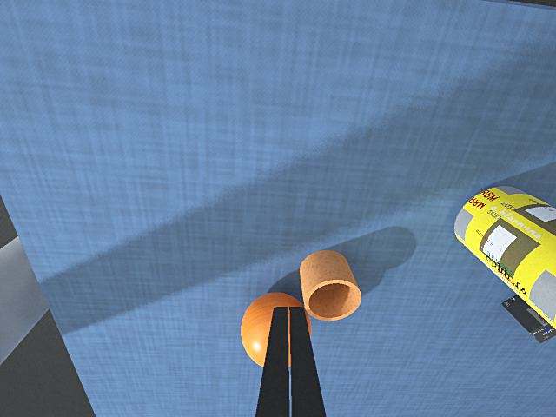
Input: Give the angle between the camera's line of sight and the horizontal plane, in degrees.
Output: 61
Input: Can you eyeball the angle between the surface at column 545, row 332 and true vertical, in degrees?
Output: 90
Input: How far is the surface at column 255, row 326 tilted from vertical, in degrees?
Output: 26
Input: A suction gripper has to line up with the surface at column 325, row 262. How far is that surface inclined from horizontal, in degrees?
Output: 89
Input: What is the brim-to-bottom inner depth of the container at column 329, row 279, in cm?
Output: 2.8
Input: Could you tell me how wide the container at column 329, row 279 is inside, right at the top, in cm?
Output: 3.6
